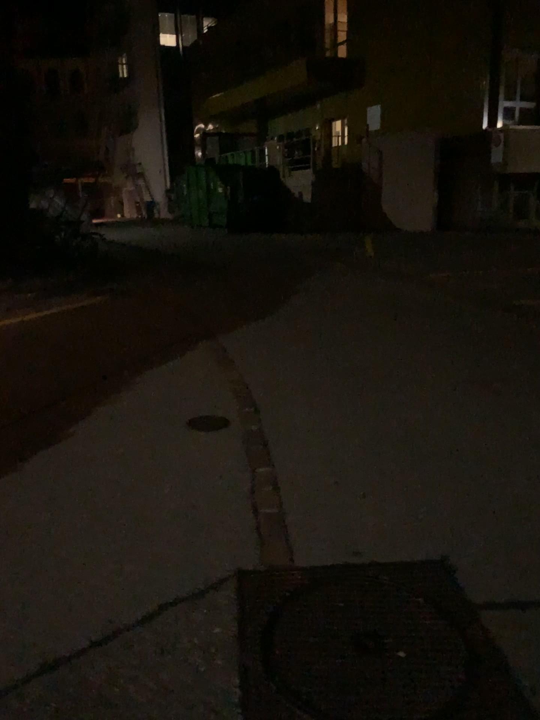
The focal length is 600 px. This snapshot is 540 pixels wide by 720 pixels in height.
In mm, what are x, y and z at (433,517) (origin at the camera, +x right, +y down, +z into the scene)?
(736, 740, 2686)

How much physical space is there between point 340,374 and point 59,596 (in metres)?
2.93

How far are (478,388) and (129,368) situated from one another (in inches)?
107

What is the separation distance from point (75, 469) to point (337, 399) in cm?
182

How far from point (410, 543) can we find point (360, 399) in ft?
5.59

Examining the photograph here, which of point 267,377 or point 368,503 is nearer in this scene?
point 368,503

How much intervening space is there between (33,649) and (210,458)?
1.49 m

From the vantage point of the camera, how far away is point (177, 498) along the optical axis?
9.42 feet

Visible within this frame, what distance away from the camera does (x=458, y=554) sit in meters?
2.43

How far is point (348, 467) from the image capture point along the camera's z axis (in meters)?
3.18

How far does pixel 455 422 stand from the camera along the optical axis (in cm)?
373

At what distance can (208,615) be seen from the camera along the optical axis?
6.83ft

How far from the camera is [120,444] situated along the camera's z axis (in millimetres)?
3455

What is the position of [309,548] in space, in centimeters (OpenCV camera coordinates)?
(17, 81, 249)

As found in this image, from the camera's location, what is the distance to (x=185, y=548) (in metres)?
2.46

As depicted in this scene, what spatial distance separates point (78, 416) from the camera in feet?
12.7

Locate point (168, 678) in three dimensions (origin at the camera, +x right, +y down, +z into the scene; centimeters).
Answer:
(-30, 99, 183)

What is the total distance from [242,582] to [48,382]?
2778 mm

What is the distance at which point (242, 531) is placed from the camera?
8.55 ft
